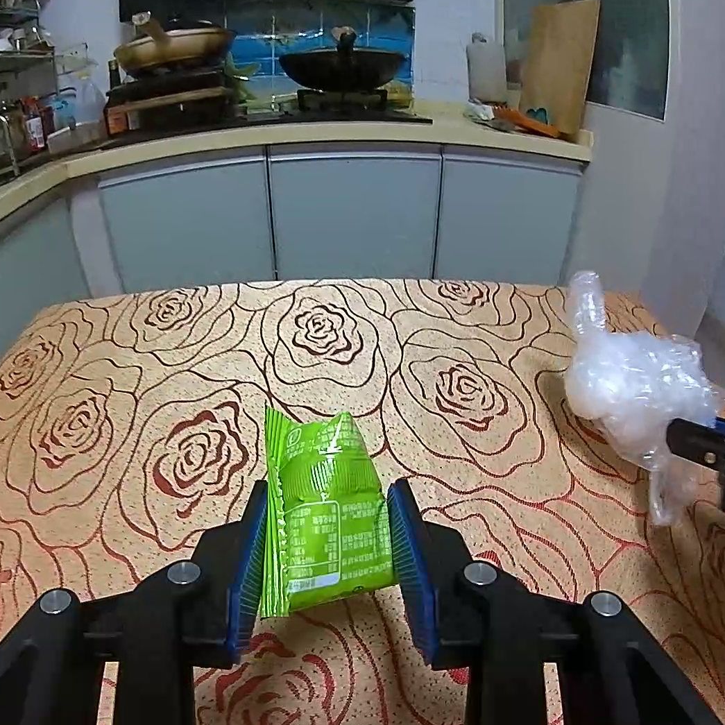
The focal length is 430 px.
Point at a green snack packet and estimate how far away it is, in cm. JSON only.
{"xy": [329, 547], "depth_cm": 9.7}
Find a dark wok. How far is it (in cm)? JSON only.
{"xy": [348, 71], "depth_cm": 77.1}
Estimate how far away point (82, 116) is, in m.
0.907
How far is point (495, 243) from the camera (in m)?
0.913
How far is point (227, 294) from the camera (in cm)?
36.9
